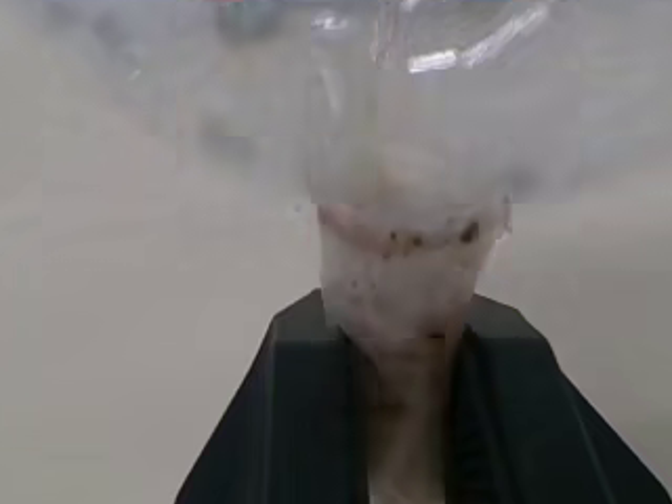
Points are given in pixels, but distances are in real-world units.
Distance from pixel (353, 343) to pixel (595, 448)?
Answer: 2.3 centimeters.
Distance of pixel (496, 370) from the lens?
1. 7.6 centimeters
2. 28.1 centimeters
3. 14.6 centimeters
4. 3.9 centimeters
Answer: 1.
How far back from the lens is pixel (284, 456)?
1. 3.9 centimeters
2. 6.5 centimeters
3. 10.7 centimeters
4. 2.4 centimeters
Answer: 2.
Find the distance between pixel (353, 343) and the camera.
1. 7.7 centimeters
2. 13.6 centimeters
Answer: 1.
is pixel (505, 372) further away than 3 centimeters from cam
1. No
2. Yes
Answer: 2.
What is the depth value of pixel (595, 448)?
1. 11.5 centimeters
2. 6.9 centimeters
3. 4.1 centimeters
4. 2.4 centimeters
Answer: 2.
For this image, determine the depth of pixel (339, 339).
1. 7.7 centimeters
2. 11.0 centimeters
Answer: 1.
Now find how far pixel (429, 431) is from pixel (505, 372).
Answer: 1.2 centimeters.
